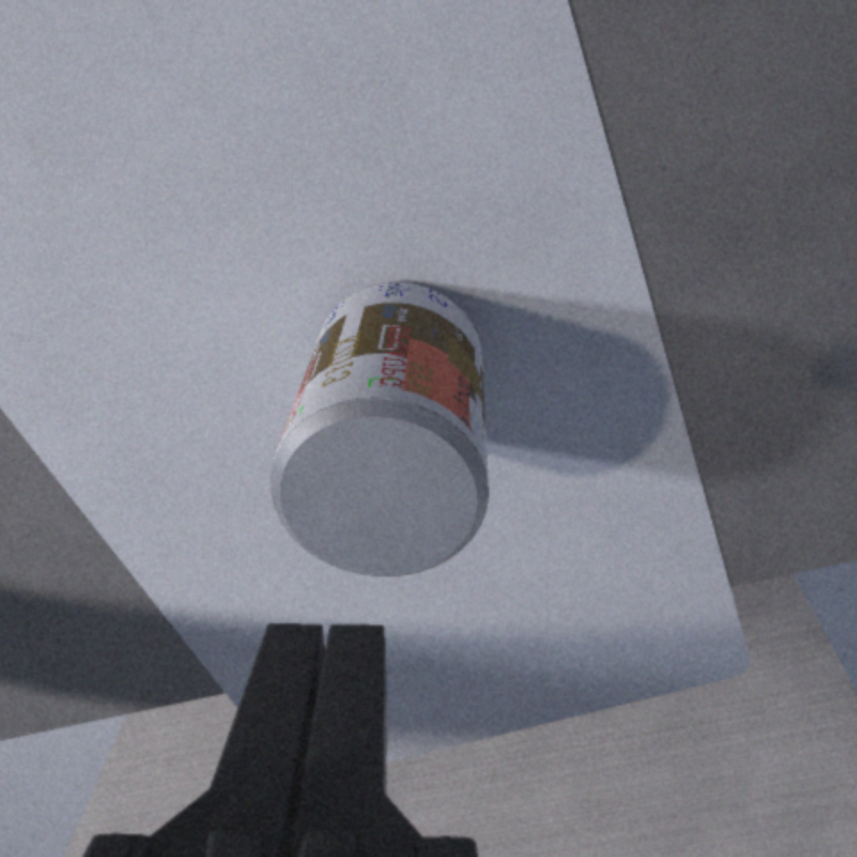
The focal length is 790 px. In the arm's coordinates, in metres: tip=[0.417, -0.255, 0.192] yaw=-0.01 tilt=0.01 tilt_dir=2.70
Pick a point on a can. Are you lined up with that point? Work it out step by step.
Can: at (386, 436)
Going straight down, the gripper lands at: (406, 248)
Offset right in the image ≈ 0.000 m
Offset up in the image ≈ -0.025 m
Image right, in the arm's axes = (cos(yaw), sin(yaw)) = (cos(-0.01), sin(-0.01)) = (1.000, -0.010)
Image up, in the arm's axes = (-sin(yaw), cos(yaw)) = (0.010, 1.000)
Move = offset right × image right + offset up × image up = 0.000 × (1.000, -0.010) + (-0.025) × (0.010, 1.000) = (0.000, -0.025) m
Target = tip + move = (0.417, -0.255) + (0.000, -0.025) = (0.417, -0.280) m
Distance to move = √(0.000² + (-0.025)²) = 0.025 m
Lined up (within 0.02 m)? 0.025 ≥ 0.02, so no
